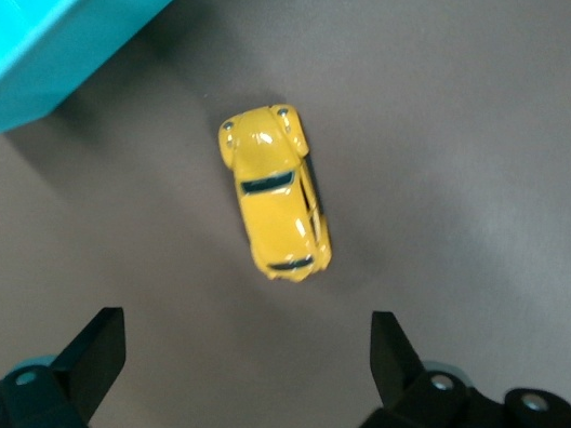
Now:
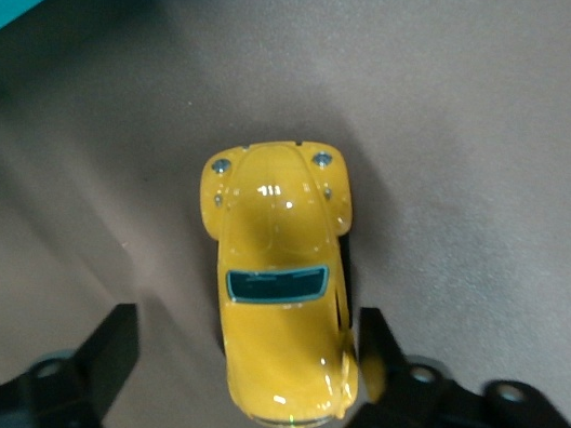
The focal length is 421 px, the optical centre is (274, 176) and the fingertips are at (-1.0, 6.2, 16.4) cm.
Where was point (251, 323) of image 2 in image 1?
[256, 206]
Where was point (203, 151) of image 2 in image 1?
[217, 121]
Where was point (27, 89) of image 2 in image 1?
[106, 106]
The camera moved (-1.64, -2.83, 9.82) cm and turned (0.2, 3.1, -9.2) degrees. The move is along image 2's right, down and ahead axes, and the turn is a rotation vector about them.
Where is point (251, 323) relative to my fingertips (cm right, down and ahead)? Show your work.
Match in image 1: (256, 206)
Lens distortion: small
Without the rotation = (256, 206) rotated by (-0.2, -3.1, 9.2) degrees = (228, 202)
Disparity in y = 202 - 323 = -121 px
Pixels from centre = 202 - 176 = 26 px
Depth = (focal length * move down - pixels from centre * move ahead) / disparity = (421 * (-2.83) - 26 * 9.82) / (-121) = (-1191.43 - 255.32) / (-121) = -1446.75 / (-121) = 12.0 cm
Right of the camera = (x - centre x) * depth / focal length = (251 - 274) * 12.0 / 421 = -0.7 cm
Down from the camera = (y - centre y) * depth / focal length = (323 - 176) * 12.0 / 421 = 4.2 cm
From the fingertips = (right, down, depth) - fingertips = (-0.7, 4.2, 12.0) - (-1.0, 6.2, 16.4) = (0.3, -2.0, -4.4) cm
Would the fingertips close on that exact spot? no
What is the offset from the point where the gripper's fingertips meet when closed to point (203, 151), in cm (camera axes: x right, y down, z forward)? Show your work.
Match in image 1: (217, 121)
Lens distortion: small
Without the rotation = (217, 121) rotated by (-0.2, -3.1, 9.2) degrees = (203, 112)
Disparity in y = 112 - 151 = -39 px
Pixels from centre = 112 - 176 = -64 px
Depth = (focal length * move down - pixels from centre * move ahead) / disparity = (421 * (-2.83) - (-64) * 9.82) / (-39) = (-1191.43 - (-628.48)) / (-39) = -562.95 / (-39) = 14.4 cm
Right of the camera = (x - centre x) * depth / focal length = (203 - 274) * 14.4 / 421 = -2.4 cm
Down from the camera = (y - centre y) * depth / focal length = (151 - 176) * 14.4 / 421 = -0.9 cm
From the fingertips = (right, down, depth) - fingertips = (-2.4, -0.9, 14.4) - (-1.0, 6.2, 16.4) = (-1.4, -7.1, -2.0) cm
Would the fingertips close on that exact spot? no
